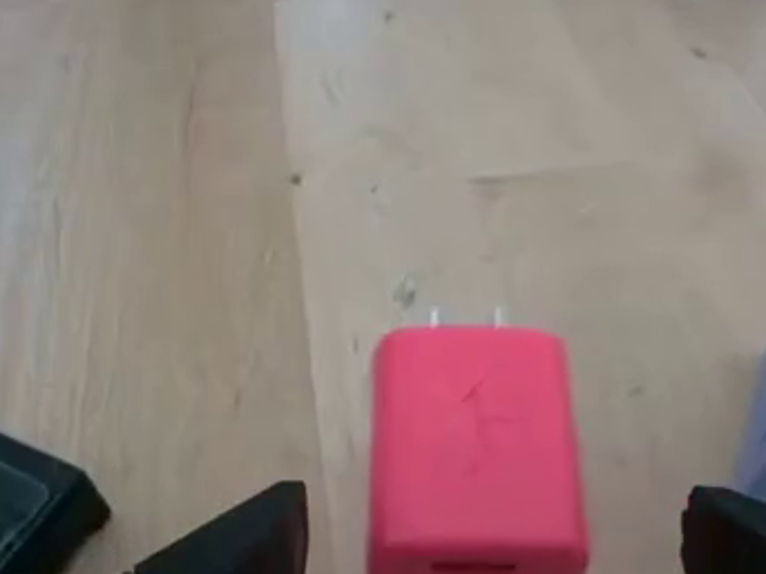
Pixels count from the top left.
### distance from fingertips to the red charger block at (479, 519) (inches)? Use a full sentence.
The straight-line distance between the gripper tips and the red charger block at (479, 519) is 0.5 in.

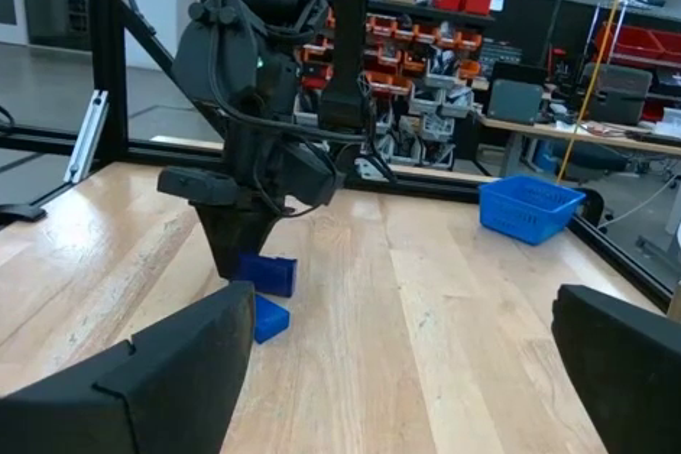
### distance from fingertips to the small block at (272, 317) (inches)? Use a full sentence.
The straight-line distance between the gripper tips and the small block at (272, 317) is 11.5 in.

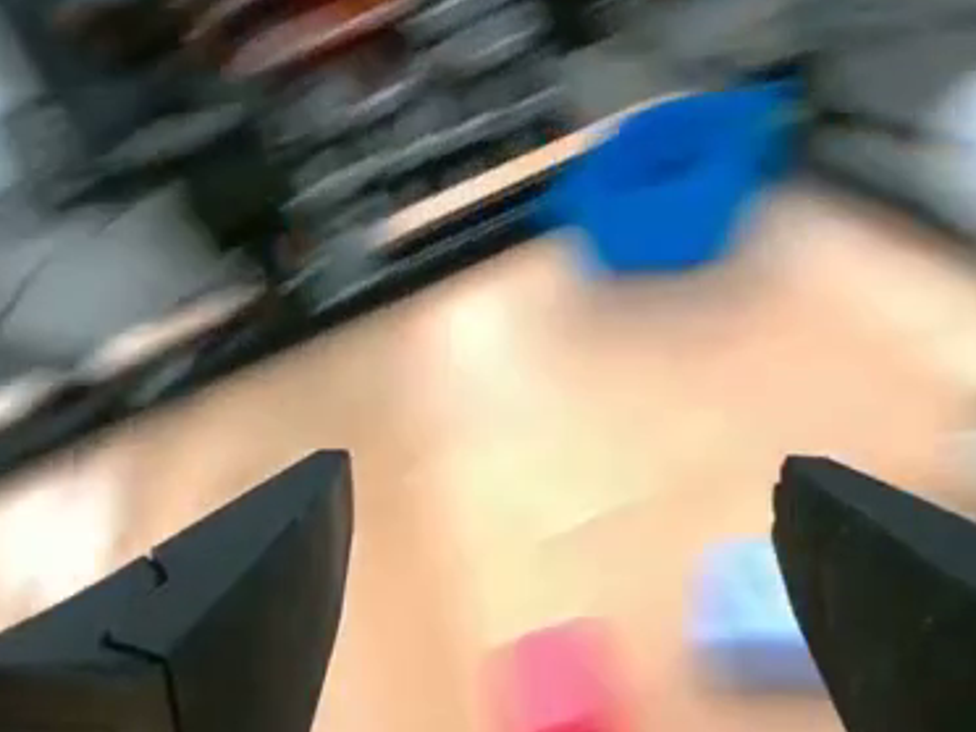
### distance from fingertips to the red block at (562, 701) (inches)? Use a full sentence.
The straight-line distance between the gripper tips and the red block at (562, 701) is 7.3 in.

